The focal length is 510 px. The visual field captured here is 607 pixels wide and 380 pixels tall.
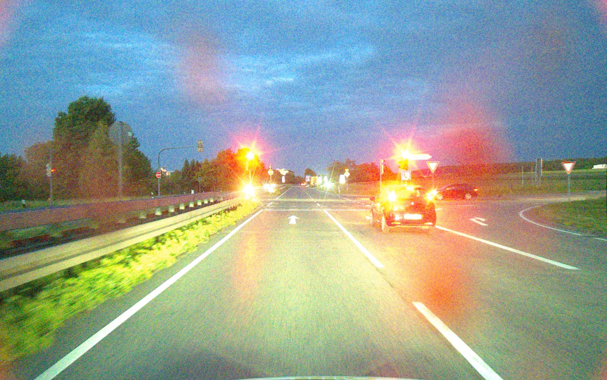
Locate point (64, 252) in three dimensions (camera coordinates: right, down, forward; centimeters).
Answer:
(-302, 77, 632)

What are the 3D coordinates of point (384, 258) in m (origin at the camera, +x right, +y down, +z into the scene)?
(1.56, 1.39, 10.43)

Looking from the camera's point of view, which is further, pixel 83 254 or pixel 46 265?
pixel 83 254

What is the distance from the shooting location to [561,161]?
32.5 m

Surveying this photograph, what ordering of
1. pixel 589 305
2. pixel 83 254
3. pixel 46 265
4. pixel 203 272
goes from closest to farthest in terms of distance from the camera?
pixel 46 265
pixel 589 305
pixel 83 254
pixel 203 272

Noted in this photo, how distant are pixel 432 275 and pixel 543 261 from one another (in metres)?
3.13

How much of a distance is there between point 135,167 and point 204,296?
5684cm

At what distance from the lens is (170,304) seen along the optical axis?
6490 mm

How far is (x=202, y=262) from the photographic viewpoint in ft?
32.5

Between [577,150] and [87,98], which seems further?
[87,98]

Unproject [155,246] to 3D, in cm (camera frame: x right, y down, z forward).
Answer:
(-311, 115, 1035)

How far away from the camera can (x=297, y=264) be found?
9.70m

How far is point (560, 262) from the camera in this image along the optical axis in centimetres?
1018

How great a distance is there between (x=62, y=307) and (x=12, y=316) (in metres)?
0.68

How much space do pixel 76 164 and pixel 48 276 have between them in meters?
55.5

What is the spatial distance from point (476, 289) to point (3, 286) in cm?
597

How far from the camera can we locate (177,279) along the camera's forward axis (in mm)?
8134

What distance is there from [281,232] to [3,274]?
11086 millimetres

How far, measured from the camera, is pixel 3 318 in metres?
4.96

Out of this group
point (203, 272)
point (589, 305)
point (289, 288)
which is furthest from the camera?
point (203, 272)

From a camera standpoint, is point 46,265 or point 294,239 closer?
point 46,265

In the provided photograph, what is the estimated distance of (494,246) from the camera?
1268 centimetres

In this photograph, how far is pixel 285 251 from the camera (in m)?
11.6
